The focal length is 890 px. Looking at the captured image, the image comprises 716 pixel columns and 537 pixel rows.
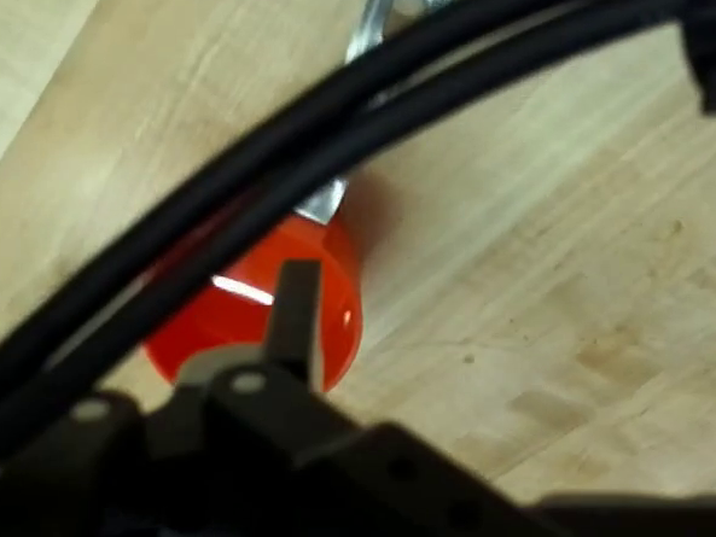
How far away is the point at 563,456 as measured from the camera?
1.091 feet

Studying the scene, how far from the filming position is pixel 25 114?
25.9cm

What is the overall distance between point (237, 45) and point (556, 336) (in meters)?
0.14

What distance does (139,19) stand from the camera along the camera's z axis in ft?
0.77

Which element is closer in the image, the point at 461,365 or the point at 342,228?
the point at 342,228

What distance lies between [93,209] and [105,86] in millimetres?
45

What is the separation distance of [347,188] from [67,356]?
16.3 cm

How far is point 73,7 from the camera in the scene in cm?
23.5

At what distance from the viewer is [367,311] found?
29.6 cm

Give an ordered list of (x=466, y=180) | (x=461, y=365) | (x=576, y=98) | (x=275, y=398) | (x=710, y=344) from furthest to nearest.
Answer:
(x=461, y=365) > (x=710, y=344) > (x=466, y=180) > (x=576, y=98) > (x=275, y=398)

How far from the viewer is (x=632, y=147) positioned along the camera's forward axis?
24.2 cm

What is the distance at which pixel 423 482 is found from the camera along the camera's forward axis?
0.09 meters

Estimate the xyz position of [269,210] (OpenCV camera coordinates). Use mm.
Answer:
(-10, -7, 106)

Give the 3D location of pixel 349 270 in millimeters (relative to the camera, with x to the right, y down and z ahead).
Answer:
(-2, 1, 253)

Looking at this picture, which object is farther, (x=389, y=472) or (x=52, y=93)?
(x=52, y=93)

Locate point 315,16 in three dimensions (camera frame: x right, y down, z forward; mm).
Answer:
(-11, -66, 228)

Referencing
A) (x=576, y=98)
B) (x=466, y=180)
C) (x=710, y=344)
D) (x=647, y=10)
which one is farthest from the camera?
(x=710, y=344)

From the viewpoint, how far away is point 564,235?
0.27 m

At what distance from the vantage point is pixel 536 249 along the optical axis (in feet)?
0.88

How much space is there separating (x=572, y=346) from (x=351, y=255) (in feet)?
0.28

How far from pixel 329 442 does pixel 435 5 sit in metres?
0.15
